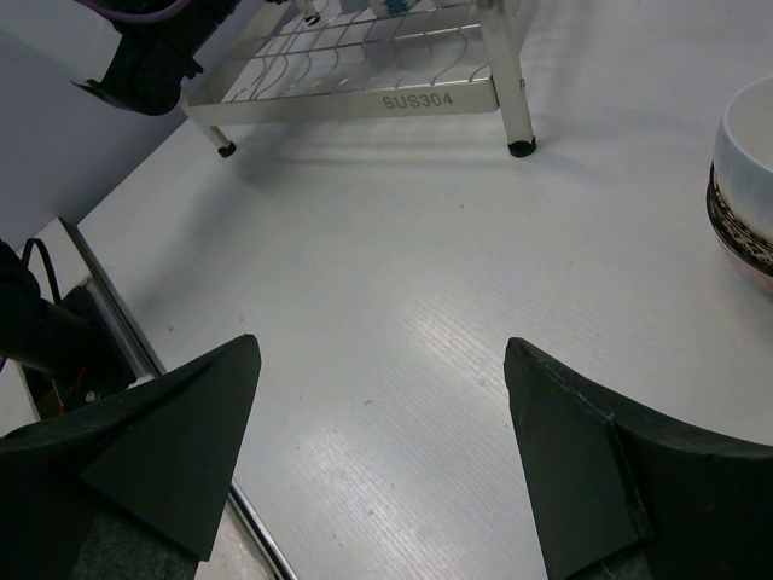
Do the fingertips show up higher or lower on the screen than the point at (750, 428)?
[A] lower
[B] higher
B
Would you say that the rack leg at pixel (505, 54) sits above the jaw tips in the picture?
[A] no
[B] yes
B
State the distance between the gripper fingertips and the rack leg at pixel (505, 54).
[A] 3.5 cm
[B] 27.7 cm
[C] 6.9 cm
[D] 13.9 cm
B
